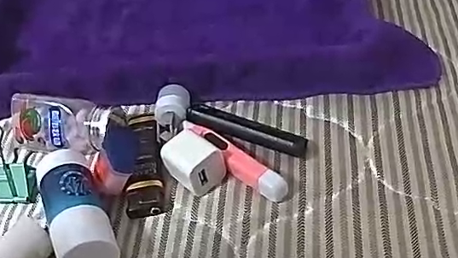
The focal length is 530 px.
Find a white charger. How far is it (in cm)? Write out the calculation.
Position in the image: (193, 162)
Edges: (169, 141), (219, 183)
Size in pixels = √((219 - 169)² + (183 - 141)²) = 65 px
Physical size ≈ 3.9 cm
Depth = focal length × physical size / size in pixels = 530 × 3.9 / 65 = 31.8 cm
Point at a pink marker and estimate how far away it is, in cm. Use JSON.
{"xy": [246, 166], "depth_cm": 31.0}
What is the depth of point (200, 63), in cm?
34.6
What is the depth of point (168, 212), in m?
0.309
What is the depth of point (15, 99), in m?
0.333
